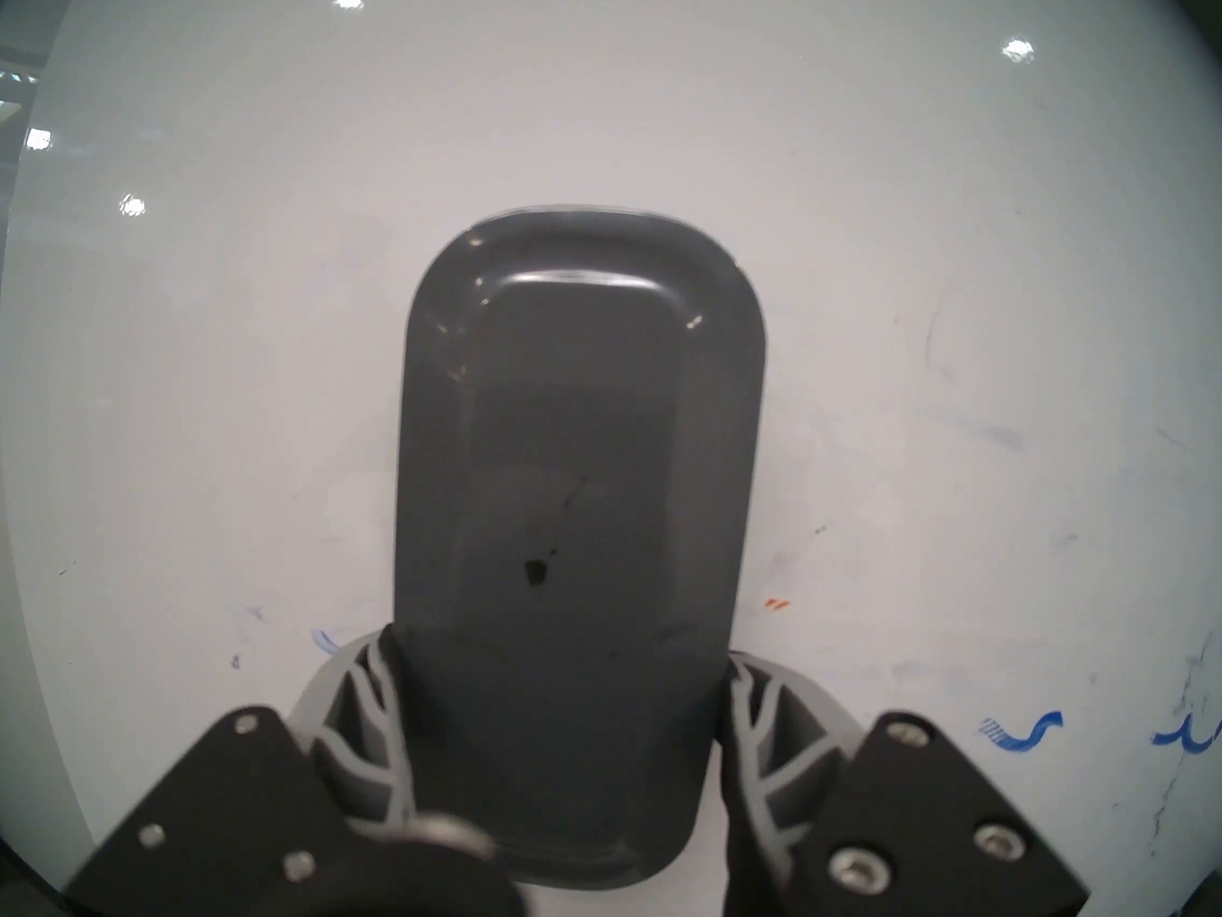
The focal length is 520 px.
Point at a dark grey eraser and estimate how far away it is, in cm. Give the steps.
Location: (575, 488)
Opposite edges: (395, 535), (741, 562)
Span in pixels = sqrt((741 - 395)^2 + (562 - 535)^2) = 347 px
Physical span: about 6.3 cm
Depth = focal length * physical span / span in pixels = 520 * 6.3 / 347 = 9.4 cm
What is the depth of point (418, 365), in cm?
8.8
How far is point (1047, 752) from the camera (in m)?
0.101
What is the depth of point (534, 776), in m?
0.096
